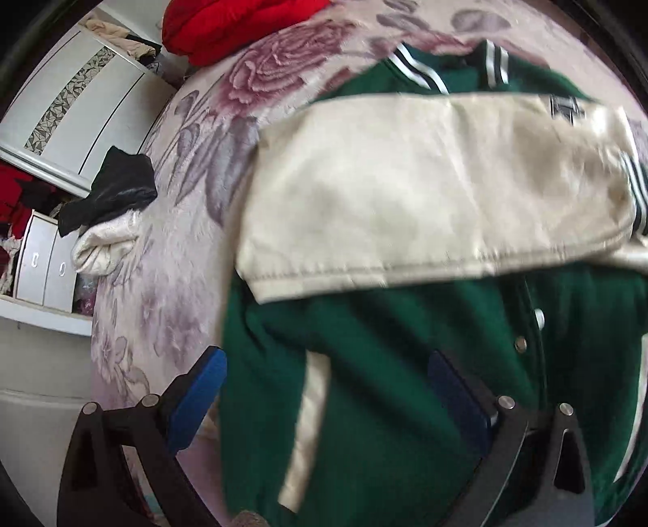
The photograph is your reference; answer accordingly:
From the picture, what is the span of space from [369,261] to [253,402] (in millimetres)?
169

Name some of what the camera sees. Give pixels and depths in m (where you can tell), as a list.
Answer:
- plush blanket [170,226]: 0.383 m
- snap buttons [521,345]
- green varsity jacket [364,405]
- red garment [239,24]
- black garment [113,190]

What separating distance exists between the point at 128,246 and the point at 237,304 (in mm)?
421

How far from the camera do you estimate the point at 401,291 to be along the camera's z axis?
0.190 meters

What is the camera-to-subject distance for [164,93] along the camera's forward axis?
1127mm

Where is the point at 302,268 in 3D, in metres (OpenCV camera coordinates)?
(-0.018, -0.008, 0.217)

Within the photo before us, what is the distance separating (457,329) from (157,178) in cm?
66.9

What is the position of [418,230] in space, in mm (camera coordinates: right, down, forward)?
(74, -36, 183)

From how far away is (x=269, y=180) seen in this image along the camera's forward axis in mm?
239

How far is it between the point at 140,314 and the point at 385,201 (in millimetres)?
444

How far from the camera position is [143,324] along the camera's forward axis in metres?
0.355

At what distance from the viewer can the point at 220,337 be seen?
26.6 cm

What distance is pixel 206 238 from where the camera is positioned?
32.3 centimetres

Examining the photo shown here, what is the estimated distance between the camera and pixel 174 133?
1.751 ft

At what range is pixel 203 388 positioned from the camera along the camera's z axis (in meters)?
0.086

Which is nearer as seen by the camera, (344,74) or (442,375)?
(442,375)

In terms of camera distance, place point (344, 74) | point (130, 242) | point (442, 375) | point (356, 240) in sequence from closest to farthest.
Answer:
point (442, 375), point (356, 240), point (344, 74), point (130, 242)

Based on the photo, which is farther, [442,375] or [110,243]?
[110,243]
